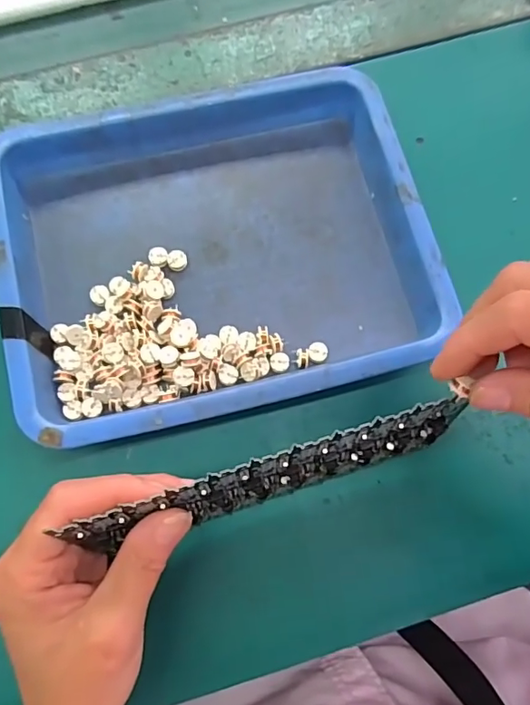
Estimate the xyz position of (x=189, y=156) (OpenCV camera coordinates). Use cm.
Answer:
(-4.4, -11.4, 31.0)

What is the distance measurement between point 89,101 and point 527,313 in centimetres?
27.9

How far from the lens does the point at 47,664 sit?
17.8cm

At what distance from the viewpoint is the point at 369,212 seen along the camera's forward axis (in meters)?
0.300

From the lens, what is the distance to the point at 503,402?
0.179 meters

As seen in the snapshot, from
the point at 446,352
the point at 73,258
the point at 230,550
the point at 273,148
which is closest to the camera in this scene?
the point at 446,352

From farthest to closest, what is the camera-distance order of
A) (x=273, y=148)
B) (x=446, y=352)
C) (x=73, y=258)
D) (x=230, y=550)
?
(x=273, y=148) → (x=73, y=258) → (x=230, y=550) → (x=446, y=352)

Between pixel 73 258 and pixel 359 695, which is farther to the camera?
pixel 359 695

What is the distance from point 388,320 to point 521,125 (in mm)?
156

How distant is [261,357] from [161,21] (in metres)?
0.239

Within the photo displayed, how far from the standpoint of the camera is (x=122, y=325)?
265 mm

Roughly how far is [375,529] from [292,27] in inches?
11.90

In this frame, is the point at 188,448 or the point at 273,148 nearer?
the point at 188,448

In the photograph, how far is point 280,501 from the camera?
0.256m

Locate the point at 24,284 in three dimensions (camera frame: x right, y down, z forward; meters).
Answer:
(-0.121, -0.034, 0.263)

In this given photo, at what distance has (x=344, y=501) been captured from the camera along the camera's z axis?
259mm

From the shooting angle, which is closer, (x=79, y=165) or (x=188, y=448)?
(x=188, y=448)

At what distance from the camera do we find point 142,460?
0.265 m

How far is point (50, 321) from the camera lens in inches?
10.68

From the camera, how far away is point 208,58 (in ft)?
1.079

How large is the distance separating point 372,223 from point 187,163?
4.39 inches

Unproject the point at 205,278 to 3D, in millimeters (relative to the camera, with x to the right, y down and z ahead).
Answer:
(-32, -39, 282)

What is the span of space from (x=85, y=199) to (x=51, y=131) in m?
0.037
